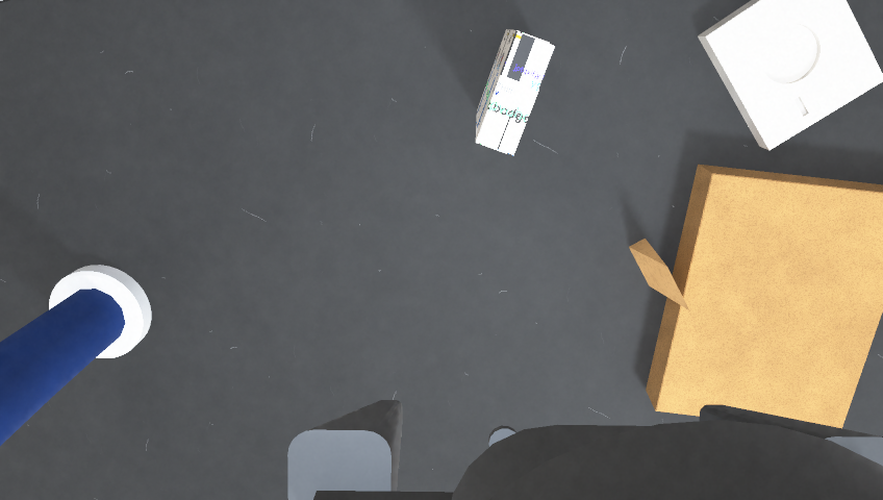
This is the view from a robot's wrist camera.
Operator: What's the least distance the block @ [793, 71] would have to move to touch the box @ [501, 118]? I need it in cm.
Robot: approximately 13 centimeters
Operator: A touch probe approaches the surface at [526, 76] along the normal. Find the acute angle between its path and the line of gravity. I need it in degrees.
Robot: approximately 0 deg
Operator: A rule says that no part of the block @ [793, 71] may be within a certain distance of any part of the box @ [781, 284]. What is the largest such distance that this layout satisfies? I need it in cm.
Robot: approximately 2 centimeters
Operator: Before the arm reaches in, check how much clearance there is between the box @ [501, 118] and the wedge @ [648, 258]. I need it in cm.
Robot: approximately 16 centimeters
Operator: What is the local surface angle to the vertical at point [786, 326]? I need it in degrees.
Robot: approximately 90 deg
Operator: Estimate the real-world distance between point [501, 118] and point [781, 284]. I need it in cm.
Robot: approximately 31 centimeters
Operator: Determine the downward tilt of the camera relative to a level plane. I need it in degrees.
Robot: approximately 71 deg
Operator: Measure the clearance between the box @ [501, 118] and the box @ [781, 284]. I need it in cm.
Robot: approximately 17 centimeters
